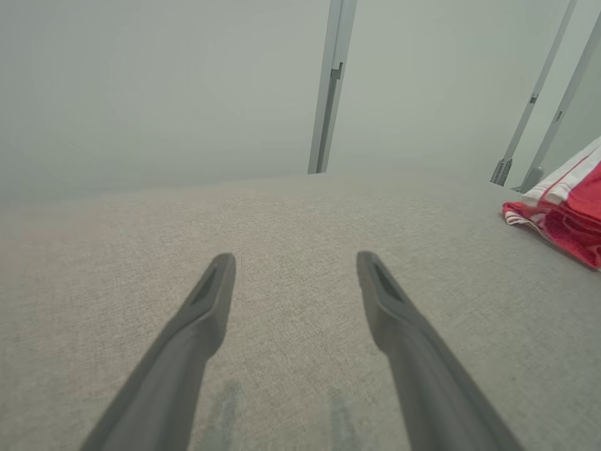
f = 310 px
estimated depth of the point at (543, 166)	121.3 centimetres
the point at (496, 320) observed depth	20.0 centimetres
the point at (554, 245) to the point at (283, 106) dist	57.6 centimetres
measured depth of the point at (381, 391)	14.5 centimetres
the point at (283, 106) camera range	71.1 centimetres
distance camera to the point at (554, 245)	31.6 centimetres
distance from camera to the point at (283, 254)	23.3 centimetres
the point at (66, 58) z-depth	47.9 centimetres
